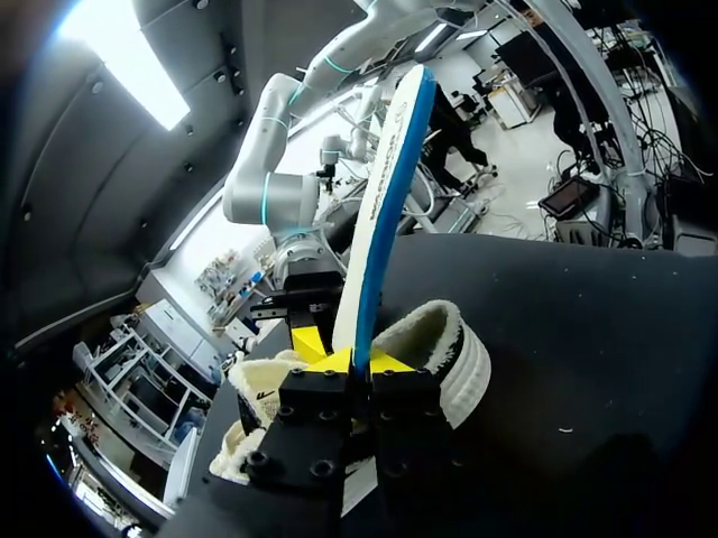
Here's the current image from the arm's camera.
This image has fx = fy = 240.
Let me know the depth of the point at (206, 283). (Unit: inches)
165.5 inches
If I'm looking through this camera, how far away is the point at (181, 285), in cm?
397.5 centimetres
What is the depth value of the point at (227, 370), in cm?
109.6 centimetres
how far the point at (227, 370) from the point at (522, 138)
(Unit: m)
3.878 metres
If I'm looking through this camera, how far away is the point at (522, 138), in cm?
228.8 centimetres
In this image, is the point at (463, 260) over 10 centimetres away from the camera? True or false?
true
